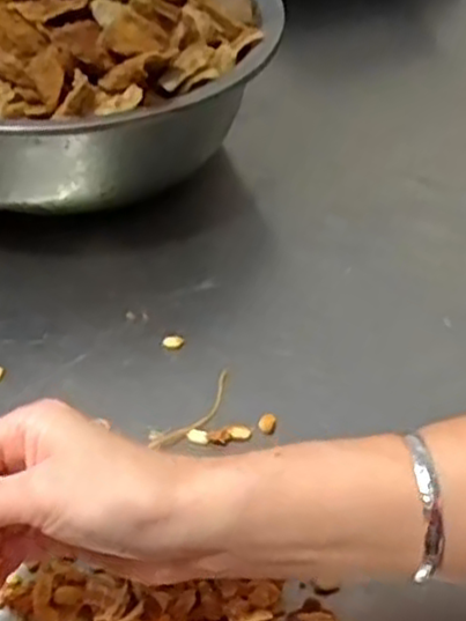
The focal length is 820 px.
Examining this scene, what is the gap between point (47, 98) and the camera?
561 mm

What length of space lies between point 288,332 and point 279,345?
0.01 meters

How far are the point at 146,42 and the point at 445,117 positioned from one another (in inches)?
20.42

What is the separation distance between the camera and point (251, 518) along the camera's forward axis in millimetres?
305

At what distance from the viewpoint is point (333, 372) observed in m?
0.51

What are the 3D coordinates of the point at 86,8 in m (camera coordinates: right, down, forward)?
(-0.102, -0.208, 0.587)

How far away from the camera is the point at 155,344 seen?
1.710 ft

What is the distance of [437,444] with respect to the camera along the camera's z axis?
0.32 meters

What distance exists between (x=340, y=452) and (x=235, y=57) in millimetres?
370

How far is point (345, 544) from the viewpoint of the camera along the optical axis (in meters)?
0.31

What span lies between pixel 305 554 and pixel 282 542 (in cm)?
1.2

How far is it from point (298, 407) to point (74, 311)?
0.541 ft

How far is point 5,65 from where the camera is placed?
1.844 ft

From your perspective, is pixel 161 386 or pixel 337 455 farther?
pixel 161 386

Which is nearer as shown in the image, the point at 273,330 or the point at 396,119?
the point at 273,330

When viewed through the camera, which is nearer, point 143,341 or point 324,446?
point 324,446

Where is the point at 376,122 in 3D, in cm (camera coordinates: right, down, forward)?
(16.7, -21.8, 98.1)

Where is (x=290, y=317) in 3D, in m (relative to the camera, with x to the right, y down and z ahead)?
(0.039, 0.005, 0.553)

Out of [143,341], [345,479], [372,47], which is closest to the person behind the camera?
[345,479]

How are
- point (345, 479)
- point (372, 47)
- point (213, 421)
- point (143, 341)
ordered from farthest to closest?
1. point (372, 47)
2. point (143, 341)
3. point (213, 421)
4. point (345, 479)

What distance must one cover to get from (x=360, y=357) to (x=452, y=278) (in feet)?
0.31

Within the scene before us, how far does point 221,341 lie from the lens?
1.753ft

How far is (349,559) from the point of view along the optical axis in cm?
31.6
